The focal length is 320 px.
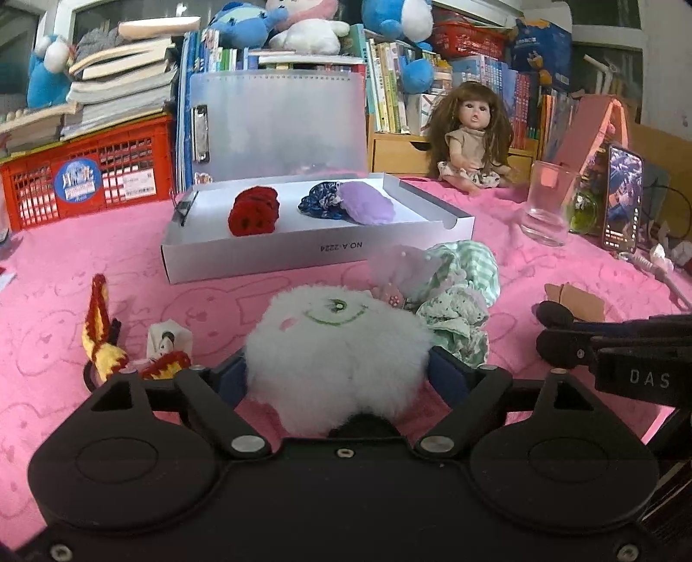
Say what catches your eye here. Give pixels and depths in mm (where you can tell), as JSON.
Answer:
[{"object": "green checked scrunchies", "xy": [477, 267], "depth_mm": 190}, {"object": "white box", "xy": [303, 255], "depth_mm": 270}, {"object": "red scrunchie", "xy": [253, 211], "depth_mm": 300}, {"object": "white fluffy scrunchie", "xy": [337, 350], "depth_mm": 126}, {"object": "red-and-yellow knitted band", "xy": [102, 333]}, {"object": "pink towel", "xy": [541, 259], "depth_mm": 311}]

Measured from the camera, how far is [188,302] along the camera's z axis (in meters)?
0.223

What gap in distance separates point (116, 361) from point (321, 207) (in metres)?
0.297

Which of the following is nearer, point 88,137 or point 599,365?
point 599,365

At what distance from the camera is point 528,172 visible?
2.486 feet

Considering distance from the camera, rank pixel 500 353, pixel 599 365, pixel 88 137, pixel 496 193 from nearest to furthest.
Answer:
pixel 599 365, pixel 500 353, pixel 88 137, pixel 496 193

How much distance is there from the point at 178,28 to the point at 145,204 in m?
0.326

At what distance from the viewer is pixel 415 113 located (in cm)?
63.2

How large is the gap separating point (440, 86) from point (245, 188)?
49.2cm

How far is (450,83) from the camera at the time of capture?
61.1 centimetres

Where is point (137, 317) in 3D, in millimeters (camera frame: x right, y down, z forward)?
(-153, 33, 201)

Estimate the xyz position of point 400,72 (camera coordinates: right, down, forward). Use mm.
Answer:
(124, -444, 611)

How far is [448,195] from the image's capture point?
0.515 metres

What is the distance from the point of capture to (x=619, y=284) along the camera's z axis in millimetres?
276

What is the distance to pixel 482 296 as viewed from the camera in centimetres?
17.4

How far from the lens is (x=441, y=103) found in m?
0.594

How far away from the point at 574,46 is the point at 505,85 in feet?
1.165

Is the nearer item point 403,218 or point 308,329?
point 308,329
